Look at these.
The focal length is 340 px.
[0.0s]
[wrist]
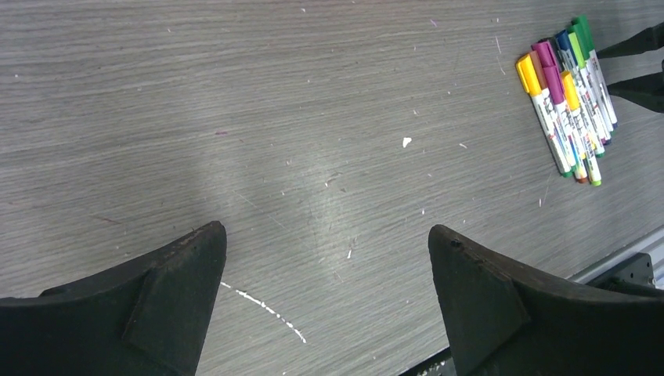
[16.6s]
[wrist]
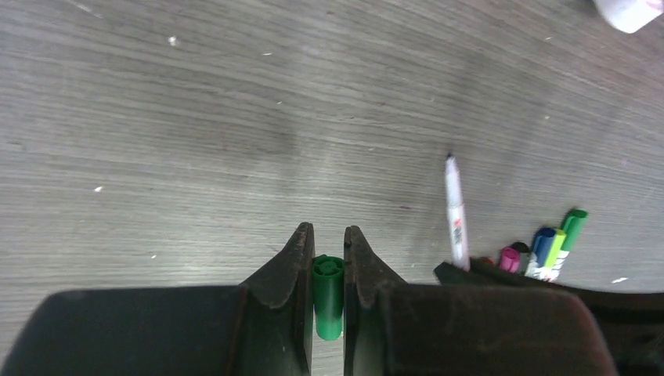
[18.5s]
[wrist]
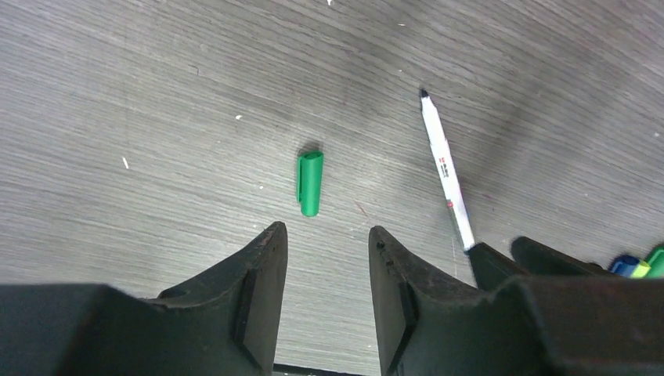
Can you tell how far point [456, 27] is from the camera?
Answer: 0.167 m.
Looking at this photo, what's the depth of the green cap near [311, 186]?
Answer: 0.196 m.
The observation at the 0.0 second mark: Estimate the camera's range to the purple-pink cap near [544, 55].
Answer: 0.348 m.
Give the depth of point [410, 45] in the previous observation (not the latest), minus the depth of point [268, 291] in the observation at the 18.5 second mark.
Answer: 0.059 m.
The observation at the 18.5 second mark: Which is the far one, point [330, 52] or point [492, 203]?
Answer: Point [492, 203].
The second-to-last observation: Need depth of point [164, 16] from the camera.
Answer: 0.124 m.
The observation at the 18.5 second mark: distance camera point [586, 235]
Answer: 0.261 m.
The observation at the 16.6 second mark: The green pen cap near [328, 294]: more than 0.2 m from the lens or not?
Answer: No.
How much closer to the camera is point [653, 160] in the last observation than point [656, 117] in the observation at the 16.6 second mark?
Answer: 0.040 m.
